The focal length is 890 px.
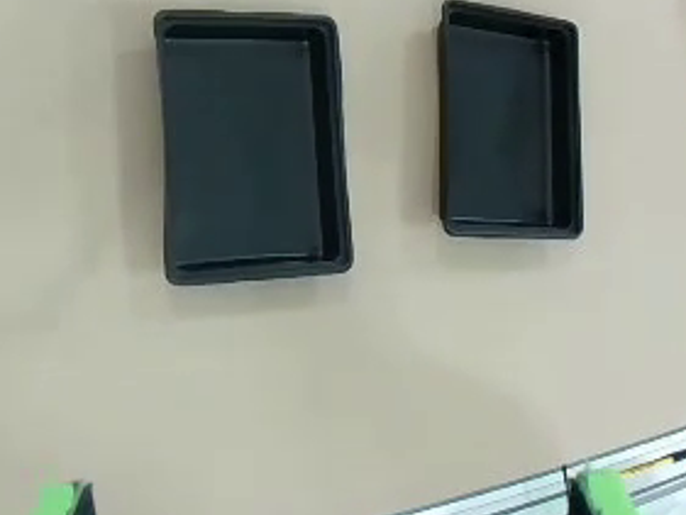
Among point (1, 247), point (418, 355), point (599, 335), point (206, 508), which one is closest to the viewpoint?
point (1, 247)

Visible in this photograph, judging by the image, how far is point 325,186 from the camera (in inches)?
25.51

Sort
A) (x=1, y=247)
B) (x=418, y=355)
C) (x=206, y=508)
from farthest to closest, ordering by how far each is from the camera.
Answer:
(x=418, y=355) > (x=206, y=508) > (x=1, y=247)

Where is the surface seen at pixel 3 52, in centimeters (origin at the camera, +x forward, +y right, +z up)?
(56.3, -23.3, 14.0)

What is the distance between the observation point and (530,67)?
29.22 inches

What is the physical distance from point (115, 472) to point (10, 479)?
75mm

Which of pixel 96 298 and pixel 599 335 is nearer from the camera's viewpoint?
pixel 96 298

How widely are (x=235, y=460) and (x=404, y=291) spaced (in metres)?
0.186

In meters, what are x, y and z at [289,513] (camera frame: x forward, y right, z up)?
(0.652, -0.041, -0.196)

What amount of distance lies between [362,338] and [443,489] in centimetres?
15.0

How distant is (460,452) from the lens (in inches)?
28.12

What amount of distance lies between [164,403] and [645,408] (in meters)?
0.458

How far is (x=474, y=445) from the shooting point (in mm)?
720

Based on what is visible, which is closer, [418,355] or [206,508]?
[206,508]

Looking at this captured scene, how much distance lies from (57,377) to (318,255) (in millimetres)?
212

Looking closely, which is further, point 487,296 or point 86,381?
point 487,296

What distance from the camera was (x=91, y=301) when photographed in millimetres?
591

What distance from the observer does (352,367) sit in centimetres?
67.4

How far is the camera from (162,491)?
612 millimetres

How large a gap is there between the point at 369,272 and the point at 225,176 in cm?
13.5

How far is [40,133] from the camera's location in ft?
1.887

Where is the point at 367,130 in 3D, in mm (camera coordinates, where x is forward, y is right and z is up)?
(678, 19, 98)

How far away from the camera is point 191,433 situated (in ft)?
2.040
